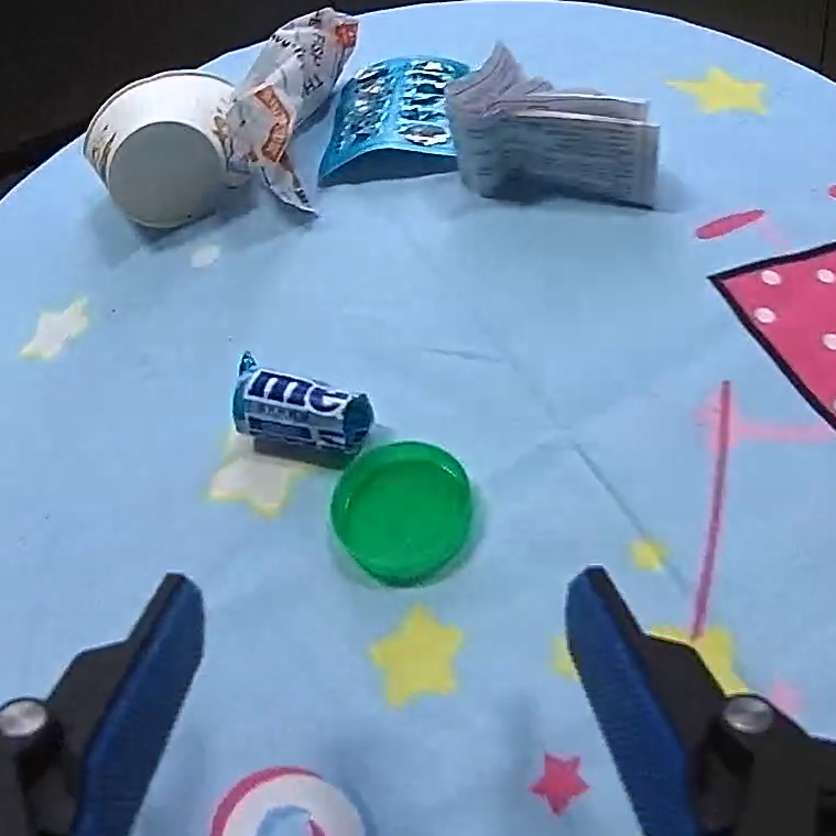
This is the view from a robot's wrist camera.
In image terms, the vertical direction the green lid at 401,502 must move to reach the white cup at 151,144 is up.
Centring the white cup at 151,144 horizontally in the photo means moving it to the right.
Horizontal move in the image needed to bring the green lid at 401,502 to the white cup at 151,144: left.
